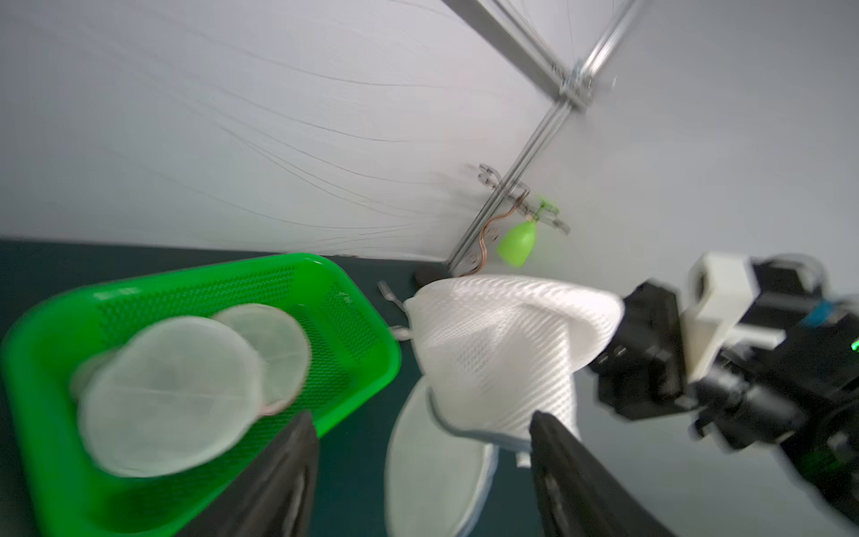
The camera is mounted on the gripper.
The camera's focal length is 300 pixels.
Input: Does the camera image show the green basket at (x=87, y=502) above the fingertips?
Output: Nope.
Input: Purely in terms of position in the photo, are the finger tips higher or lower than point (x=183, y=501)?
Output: Higher.
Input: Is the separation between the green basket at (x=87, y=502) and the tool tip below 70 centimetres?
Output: Yep.
